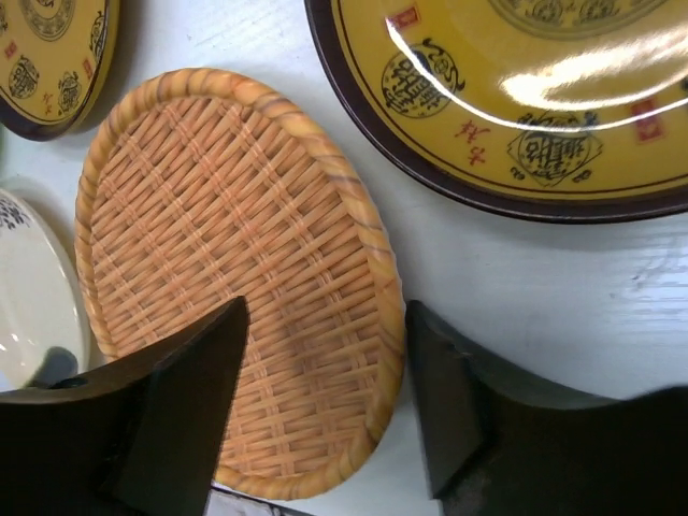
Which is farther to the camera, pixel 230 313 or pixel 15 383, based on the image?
pixel 15 383

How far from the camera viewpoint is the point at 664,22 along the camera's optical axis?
9.7 cm

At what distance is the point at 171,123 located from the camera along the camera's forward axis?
0.547ft

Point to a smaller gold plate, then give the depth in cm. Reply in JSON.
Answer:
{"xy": [49, 62], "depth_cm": 21.6}

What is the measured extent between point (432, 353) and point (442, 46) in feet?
0.289

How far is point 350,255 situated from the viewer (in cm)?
14.1

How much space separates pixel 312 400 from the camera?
0.166 metres

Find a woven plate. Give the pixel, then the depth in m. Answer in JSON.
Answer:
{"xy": [220, 253], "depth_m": 0.178}

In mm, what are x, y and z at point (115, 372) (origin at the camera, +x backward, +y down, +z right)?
(-83, 22, -46)

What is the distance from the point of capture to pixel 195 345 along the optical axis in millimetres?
100

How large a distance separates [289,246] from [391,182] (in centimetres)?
4.4

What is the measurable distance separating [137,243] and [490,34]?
0.569 ft

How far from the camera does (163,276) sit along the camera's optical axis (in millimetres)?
200

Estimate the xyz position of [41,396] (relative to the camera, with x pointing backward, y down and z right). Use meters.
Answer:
(-0.064, 0.020, -0.047)

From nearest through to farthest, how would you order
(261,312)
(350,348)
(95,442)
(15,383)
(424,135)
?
(95,442) < (424,135) < (350,348) < (261,312) < (15,383)

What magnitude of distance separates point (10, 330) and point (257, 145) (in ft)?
0.951

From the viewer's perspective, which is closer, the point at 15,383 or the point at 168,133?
the point at 168,133

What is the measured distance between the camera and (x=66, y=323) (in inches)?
10.81

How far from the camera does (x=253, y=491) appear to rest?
7.30 inches
